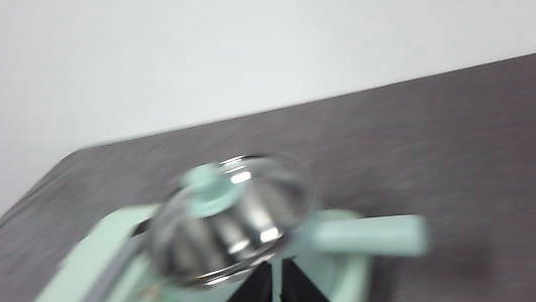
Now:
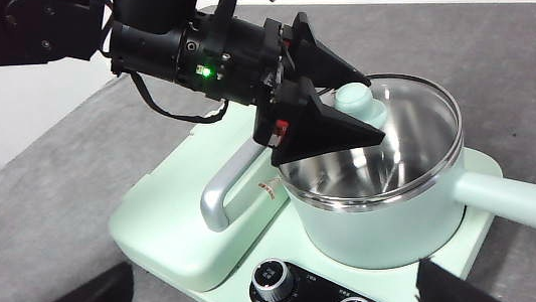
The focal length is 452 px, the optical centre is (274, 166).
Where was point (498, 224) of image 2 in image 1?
[380, 275]
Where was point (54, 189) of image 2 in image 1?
out of view
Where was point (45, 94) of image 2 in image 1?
out of view
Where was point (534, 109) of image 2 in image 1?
[382, 169]
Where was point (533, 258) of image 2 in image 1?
[415, 294]
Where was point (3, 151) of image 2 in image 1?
out of view
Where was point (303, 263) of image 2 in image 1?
out of view
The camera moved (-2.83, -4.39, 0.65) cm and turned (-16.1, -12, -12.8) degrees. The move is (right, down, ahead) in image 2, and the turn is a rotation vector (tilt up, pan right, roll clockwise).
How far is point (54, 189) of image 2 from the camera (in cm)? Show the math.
In image 1: out of view, so can't triangulate
Estimated depth ≈ 74.3 cm
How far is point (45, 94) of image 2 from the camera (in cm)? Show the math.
In image 1: out of view, so can't triangulate
Estimated depth ≈ 150.2 cm
